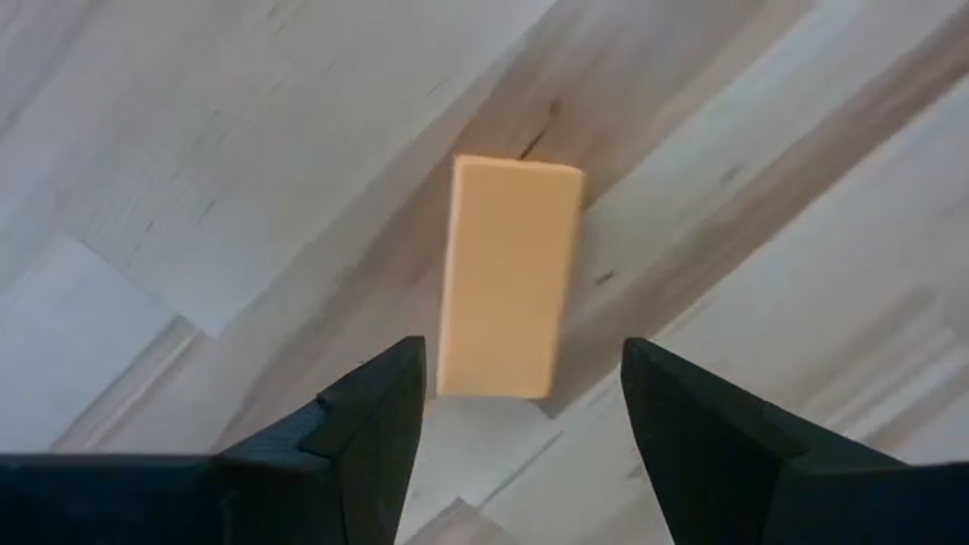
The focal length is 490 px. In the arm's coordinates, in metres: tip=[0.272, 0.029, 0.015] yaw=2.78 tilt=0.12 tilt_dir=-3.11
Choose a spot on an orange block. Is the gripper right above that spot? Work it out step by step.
Orange block: at (510, 276)
Where the gripper would land: (522, 335)
Offset right in the image ≈ -0.003 m
Offset up in the image ≈ 0.015 m
Image right, in the arm's axes = (cos(yaw), sin(yaw)) = (cos(2.78), sin(2.78)) = (-0.935, 0.354)
Image up, in the arm's axes = (-sin(yaw), cos(yaw)) = (-0.354, -0.935)
Move = offset right * image right + offset up * image up = -0.003 * (-0.935, 0.354) + 0.015 * (-0.354, -0.935) = (-0.003, -0.015) m
Goal = tip + move = (0.272, 0.029) + (-0.003, -0.015) = (0.269, 0.014) m
Length of the move = sqrt((-0.003)^2 + (-0.015)^2) = 0.015 m
Lined up (within 0.02 m)? 0.015 < 0.02, so yes
